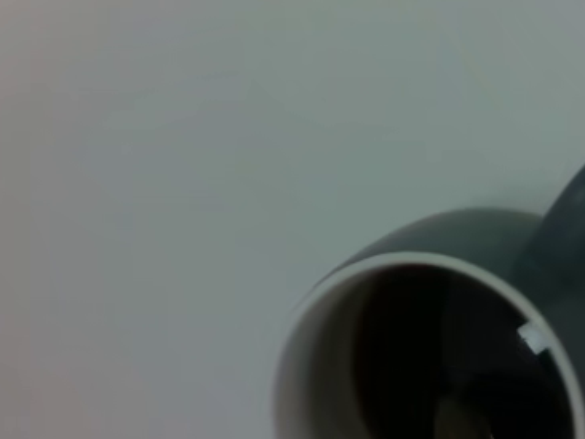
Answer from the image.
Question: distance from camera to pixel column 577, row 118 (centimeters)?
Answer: About 23.7cm from the camera.

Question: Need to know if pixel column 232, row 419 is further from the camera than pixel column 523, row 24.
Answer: yes

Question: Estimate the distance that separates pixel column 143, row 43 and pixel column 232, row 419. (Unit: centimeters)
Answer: They're about 11.6cm apart.

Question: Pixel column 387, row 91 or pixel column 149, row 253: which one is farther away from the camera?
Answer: The more distant is pixel column 149, row 253.

